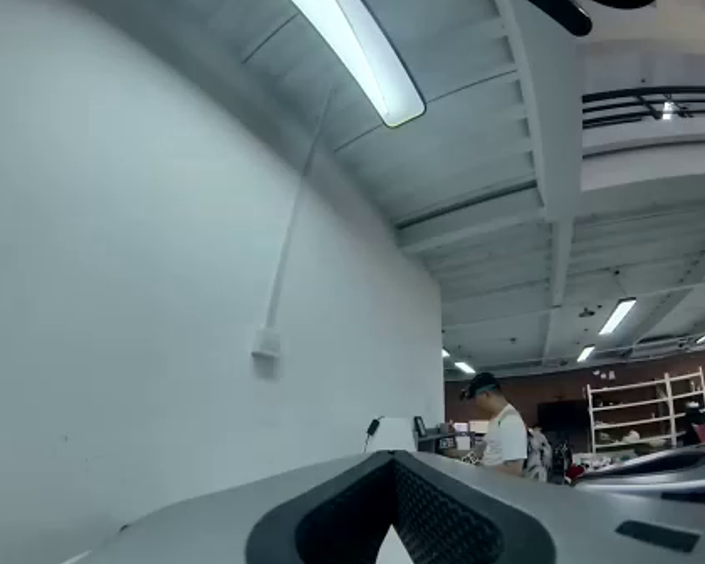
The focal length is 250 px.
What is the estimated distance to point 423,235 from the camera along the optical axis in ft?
6.258

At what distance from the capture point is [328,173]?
143.8 centimetres

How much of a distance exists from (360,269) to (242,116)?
0.953m

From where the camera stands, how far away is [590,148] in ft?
3.885

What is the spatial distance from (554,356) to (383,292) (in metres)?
4.428

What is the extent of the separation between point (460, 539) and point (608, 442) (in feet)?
21.037

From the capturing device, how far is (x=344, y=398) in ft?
3.586

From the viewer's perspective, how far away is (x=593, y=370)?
3.501 m

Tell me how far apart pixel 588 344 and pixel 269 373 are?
215.90 inches

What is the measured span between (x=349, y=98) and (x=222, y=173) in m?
0.823

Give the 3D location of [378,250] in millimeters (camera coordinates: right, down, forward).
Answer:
(173, -213, 1721)

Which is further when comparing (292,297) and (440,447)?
(440,447)

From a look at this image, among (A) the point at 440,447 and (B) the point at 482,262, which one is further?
(B) the point at 482,262

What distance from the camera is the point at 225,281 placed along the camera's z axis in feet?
2.628

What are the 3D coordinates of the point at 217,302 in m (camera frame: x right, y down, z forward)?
(-0.422, 0.055, 0.757)

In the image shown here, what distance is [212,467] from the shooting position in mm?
567

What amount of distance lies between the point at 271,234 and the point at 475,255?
195.7 cm

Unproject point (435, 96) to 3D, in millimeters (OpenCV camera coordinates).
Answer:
(398, -993, 1171)

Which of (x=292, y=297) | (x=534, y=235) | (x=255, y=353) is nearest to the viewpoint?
(x=255, y=353)

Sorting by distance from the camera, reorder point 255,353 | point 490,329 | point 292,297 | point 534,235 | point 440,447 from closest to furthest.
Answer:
1. point 255,353
2. point 292,297
3. point 440,447
4. point 534,235
5. point 490,329

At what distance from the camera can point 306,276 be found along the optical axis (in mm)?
1109

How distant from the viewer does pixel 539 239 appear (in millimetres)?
1922

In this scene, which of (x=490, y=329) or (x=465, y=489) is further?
(x=490, y=329)
